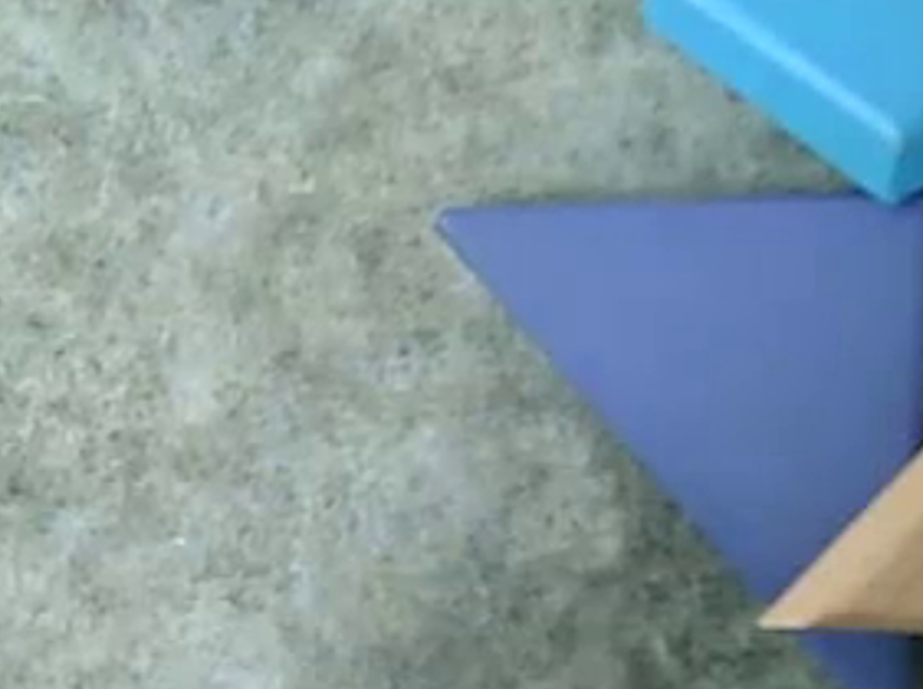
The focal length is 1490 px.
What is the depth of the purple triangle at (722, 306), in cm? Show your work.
Physical size ≈ 2.7 cm
Endpoints: (601, 413), (847, 197)
Size in pixels = √((847 − 601)² + (413 − 197)²) = 327 px
Depth = focal length × physical size / size in pixels = 1490 × 2.7 / 327 = 12.3 cm
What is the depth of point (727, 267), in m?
0.13
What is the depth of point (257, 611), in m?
0.14
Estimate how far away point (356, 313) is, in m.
0.14
